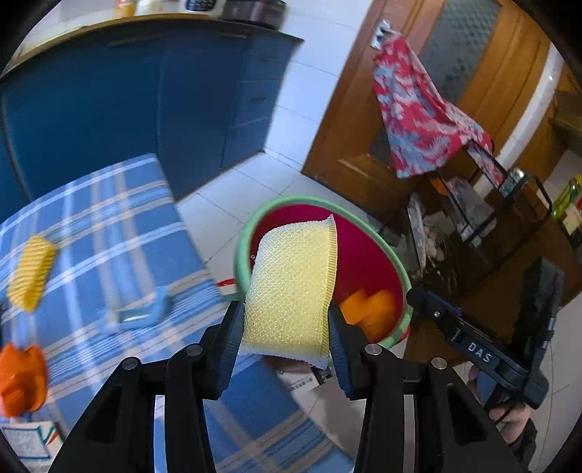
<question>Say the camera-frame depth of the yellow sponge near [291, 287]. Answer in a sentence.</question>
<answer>Looking through the camera, the yellow sponge near [291, 287] is about 124 mm away.</answer>
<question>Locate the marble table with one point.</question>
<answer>I can't find the marble table in this picture.</answer>
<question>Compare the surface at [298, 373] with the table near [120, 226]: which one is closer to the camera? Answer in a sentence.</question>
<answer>When the surface at [298, 373] and the table near [120, 226] are compared by distance to the camera, the closer is the table near [120, 226].</answer>
